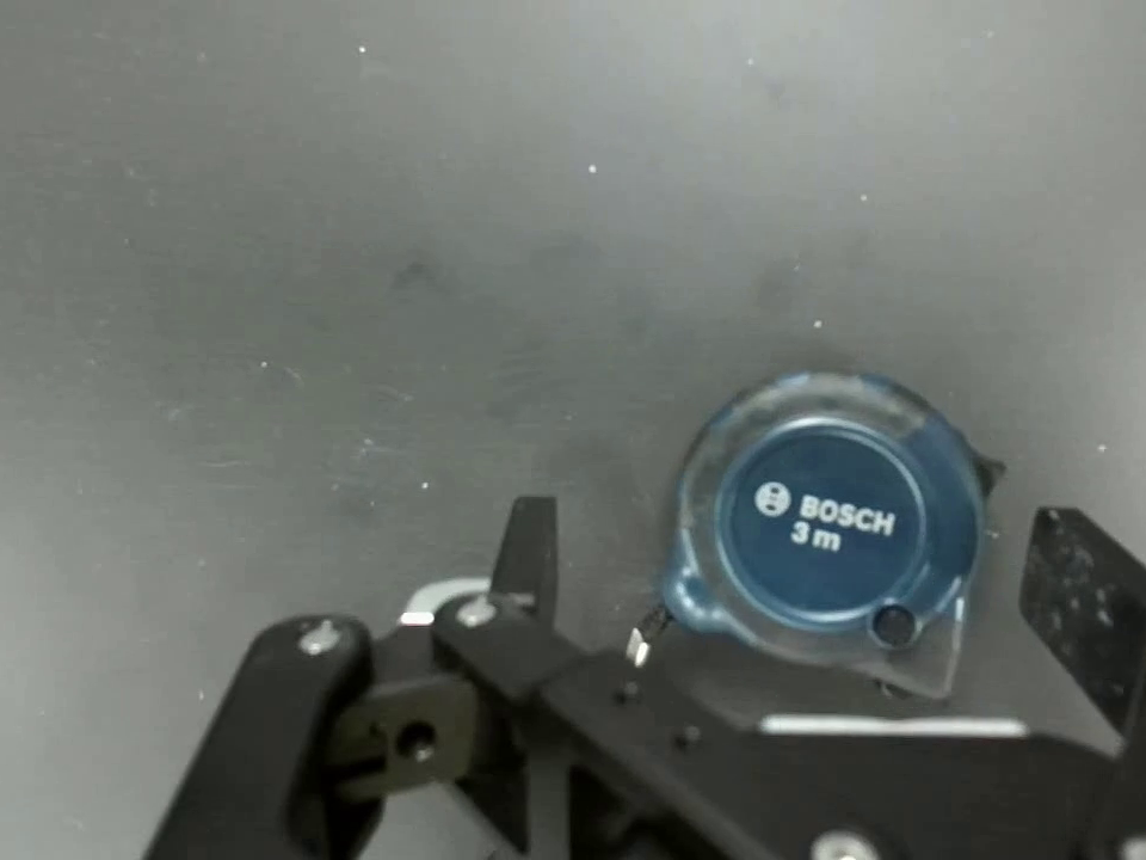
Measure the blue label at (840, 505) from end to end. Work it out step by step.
Actual size ~ 3.9 cm
Edges: (746, 589), (894, 458)
Size in the image = sqrt((894 - 746)**2 + (589 - 458)**2) = 198 px
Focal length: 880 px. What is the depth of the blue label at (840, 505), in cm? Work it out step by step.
Depth = focal length * actual size / size in the image = 880 * 3.9 / 198 = 17.3 cm
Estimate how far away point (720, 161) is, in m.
0.21
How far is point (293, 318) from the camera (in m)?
0.23
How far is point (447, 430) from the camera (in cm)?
22.3
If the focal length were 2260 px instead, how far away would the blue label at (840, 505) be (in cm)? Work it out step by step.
Depth = focal length * actual size / size in the image = 2260 * 3.9 / 198 = 44.5 cm
